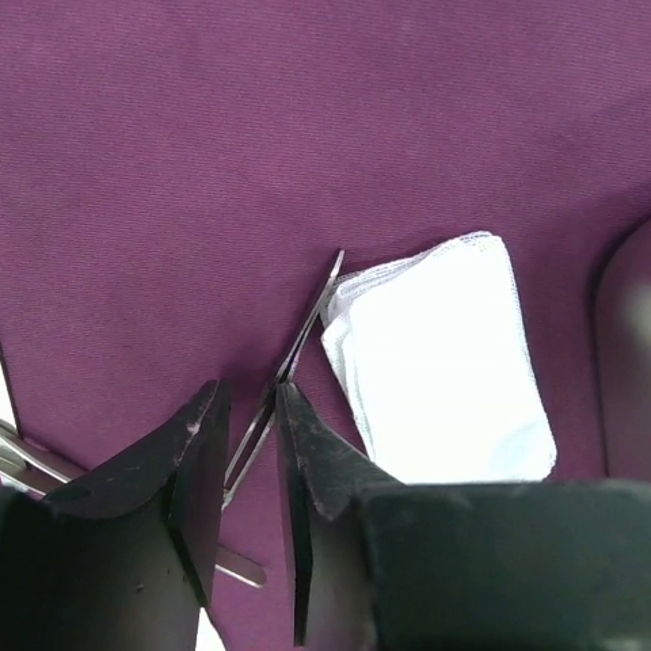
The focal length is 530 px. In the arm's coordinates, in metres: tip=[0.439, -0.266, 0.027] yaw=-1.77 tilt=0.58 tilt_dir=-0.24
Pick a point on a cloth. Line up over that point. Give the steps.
Cloth: at (422, 339)
Where the gripper would land: (250, 382)
Error right in the image ≈ 0.044 m
Error up in the image ≈ 0.017 m
Image right, in the arm's axes = (cos(yaw), sin(yaw)) = (cos(-1.77), sin(-1.77)) = (-0.198, -0.980)
Image up, in the arm's axes = (-sin(yaw), cos(yaw)) = (0.980, -0.198)
Move = error right × image right + error up × image up = 0.044 × (-0.198, -0.980) + 0.017 × (0.980, -0.198) = (0.008, -0.046) m
Goal = tip + move = (0.439, -0.266) + (0.008, -0.046) = (0.447, -0.312) m
Distance to move = √(0.008² + (-0.046)²) = 0.047 m
Lined up before moving (within 0.02 m)? 0.047 ≥ 0.02, so no
